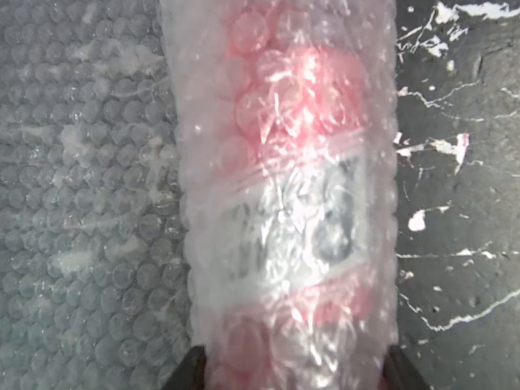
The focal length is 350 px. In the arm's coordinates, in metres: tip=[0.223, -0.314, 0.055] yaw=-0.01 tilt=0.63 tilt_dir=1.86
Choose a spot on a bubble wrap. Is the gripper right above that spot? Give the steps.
Bubble wrap: at (41, 159)
Spot straight below the gripper: (322, 318)
Gap right in the picture ≈ -0.136 m
Gap up in the picture ≈ 0.064 m
Picture right, in the arm's axes = (cos(yaw), sin(yaw)) = (cos(-0.01), sin(-0.01)) = (1.000, -0.010)
Picture up, in the arm's axes = (-sin(yaw), cos(yaw)) = (0.010, 1.000)
Move = gap right × picture right + gap up × picture up = -0.136 × (1.000, -0.010) + 0.064 × (0.010, 1.000) = (-0.135, 0.065) m
Target = tip + move = (0.223, -0.314) + (-0.135, 0.065) = (0.088, -0.249) m
Distance to move = √((-0.135)² + 0.065²) = 0.150 m
Lined up (within 0.02 m)? 0.150 ≥ 0.02, so no
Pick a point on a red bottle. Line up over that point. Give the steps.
Red bottle: at (297, 131)
Spot straight below the gripper: (322, 318)
Gap right in the picture ≈ 0.003 m
Gap up in the picture ≈ 0.057 m
Picture right, in the arm's axes = (cos(yaw), sin(yaw)) = (cos(-0.01), sin(-0.01)) = (1.000, -0.010)
Picture up, in the arm's axes = (-sin(yaw), cos(yaw)) = (0.010, 1.000)
Move = gap right × picture right + gap up × picture up = 0.003 × (1.000, -0.010) + 0.057 × (0.010, 1.000) = (0.004, 0.057) m
Target = tip + move = (0.223, -0.314) + (0.004, 0.057) = (0.227, -0.257) m
Distance to move = √(0.004² + 0.057²) = 0.057 m
Lined up before the move (within 0.02 m)? 0.057 ≥ 0.02, so no
